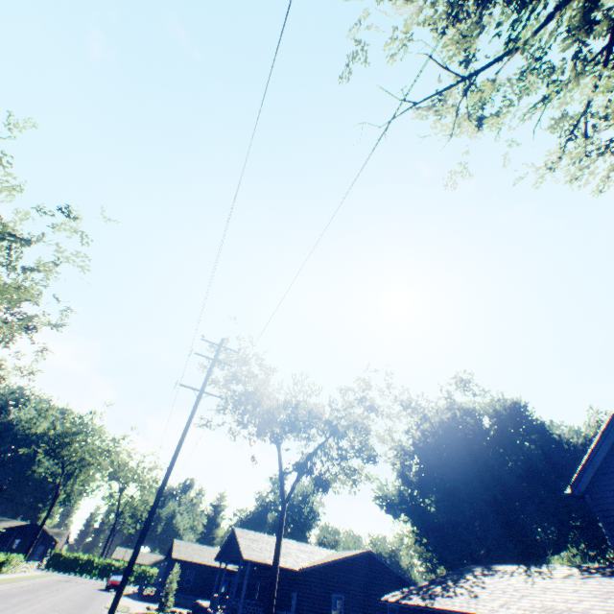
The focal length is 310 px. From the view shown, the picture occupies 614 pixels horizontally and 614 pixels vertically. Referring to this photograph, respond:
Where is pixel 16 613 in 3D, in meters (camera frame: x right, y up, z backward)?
(-16.97, -17.93, -17.95)

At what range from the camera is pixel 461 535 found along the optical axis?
107 feet

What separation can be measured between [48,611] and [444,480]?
39.9 meters

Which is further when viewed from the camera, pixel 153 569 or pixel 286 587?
pixel 153 569

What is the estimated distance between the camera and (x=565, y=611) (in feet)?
31.0

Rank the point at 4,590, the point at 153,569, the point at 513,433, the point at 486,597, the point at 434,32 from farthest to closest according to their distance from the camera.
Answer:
the point at 153,569 → the point at 513,433 → the point at 4,590 → the point at 486,597 → the point at 434,32

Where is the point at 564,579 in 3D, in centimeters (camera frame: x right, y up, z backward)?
(1025, -1086, -1221)

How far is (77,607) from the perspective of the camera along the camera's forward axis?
77.3 ft

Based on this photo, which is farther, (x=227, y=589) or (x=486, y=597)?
(x=227, y=589)

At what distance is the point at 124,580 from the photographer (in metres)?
9.52

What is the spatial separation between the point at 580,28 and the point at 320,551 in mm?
36480

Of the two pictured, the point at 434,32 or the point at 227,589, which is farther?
the point at 227,589

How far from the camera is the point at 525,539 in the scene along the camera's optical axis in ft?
110

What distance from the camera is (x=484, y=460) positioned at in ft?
119

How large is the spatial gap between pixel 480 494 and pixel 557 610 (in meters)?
32.9

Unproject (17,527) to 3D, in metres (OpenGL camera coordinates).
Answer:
(-60.77, -46.26, -64.50)

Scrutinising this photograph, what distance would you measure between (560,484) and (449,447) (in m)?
13.7

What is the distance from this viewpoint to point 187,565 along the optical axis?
1676 inches

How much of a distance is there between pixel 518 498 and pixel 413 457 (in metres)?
11.8

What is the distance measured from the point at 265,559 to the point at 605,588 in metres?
20.7

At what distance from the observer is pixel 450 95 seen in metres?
10.8

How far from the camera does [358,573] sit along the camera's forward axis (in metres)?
25.3

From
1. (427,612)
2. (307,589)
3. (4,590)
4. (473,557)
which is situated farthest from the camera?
(473,557)
